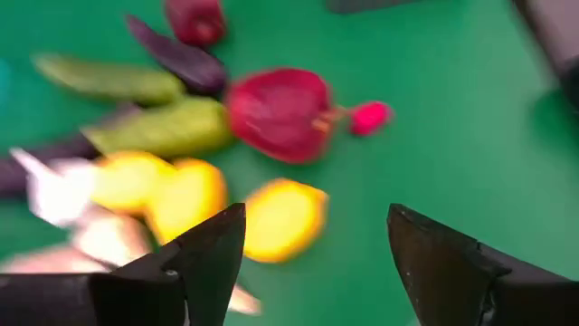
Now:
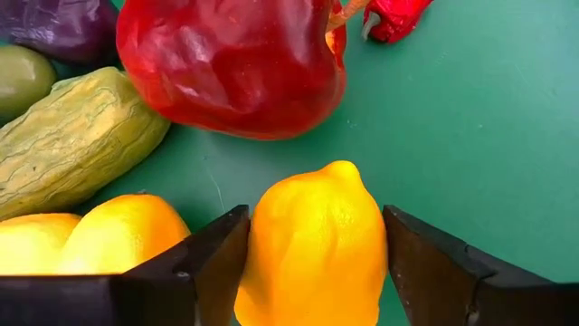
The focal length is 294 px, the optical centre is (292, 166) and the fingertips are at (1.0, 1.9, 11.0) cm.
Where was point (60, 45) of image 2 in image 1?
[192, 81]
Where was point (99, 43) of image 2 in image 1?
[214, 88]
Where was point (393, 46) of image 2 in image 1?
[364, 136]
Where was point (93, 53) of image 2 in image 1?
[209, 91]
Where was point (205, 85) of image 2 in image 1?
[261, 127]
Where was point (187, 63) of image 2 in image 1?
[258, 117]
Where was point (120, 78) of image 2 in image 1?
[218, 108]
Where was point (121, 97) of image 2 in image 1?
[215, 117]
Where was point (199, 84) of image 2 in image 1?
[259, 126]
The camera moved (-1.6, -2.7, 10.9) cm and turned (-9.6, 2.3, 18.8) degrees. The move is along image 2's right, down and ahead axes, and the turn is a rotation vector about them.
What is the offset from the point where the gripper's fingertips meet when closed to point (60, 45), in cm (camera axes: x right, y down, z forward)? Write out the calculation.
In image 1: (192, 81)
Lens distortion: small
Without the rotation = (192, 81) rotated by (9.6, -2.3, -18.8) degrees = (141, 66)
Disparity in x = 141 - 60 = 81 px
Pixels from centre = 141 - 292 = -151 px
Depth = (focal length * move right - pixels from centre * move ahead) / disparity = (294 * (-1.6) - (-151) * 10.9) / 81 = (-470.4 - (-1645.9)) / 81 = 1175.5 / 81 = 14.5 cm
Right of the camera ≈ -11.6 cm
Down from the camera ≈ -6.1 cm
Offset = (right, down, depth) - fingertips = (-11.6, -6.1, 14.5) - (1.0, 1.9, 11.0) = (-12.6, -8.0, 3.5) cm
Is that point where the fingertips would close? no
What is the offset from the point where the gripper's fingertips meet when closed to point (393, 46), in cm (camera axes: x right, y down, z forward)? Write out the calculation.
In image 1: (364, 136)
Lens distortion: small
Without the rotation = (364, 136) rotated by (9.6, -2.3, -18.8) degrees = (332, 66)
Disparity in x = 332 - 393 = -61 px
Pixels from centre = 332 - 292 = 40 px
Depth = (focal length * move right - pixels from centre * move ahead) / disparity = (294 * (-1.6) - 40 * 10.9) / (-61) = (-470.4 - 436) / (-61) = -906.4 / (-61) = 14.9 cm
Right of the camera = (x - centre x) * depth / focal length = (393 - 292) * 14.9 / 294 = 5.1 cm
Down from the camera = (y - centre y) * depth / focal length = (46 - 166) * 14.9 / 294 = -6.1 cm
Offset = (right, down, depth) - fingertips = (5.1, -6.1, 14.9) - (1.0, 1.9, 11.0) = (4.1, -8.0, 3.9) cm
Is that point where the fingertips would close? no
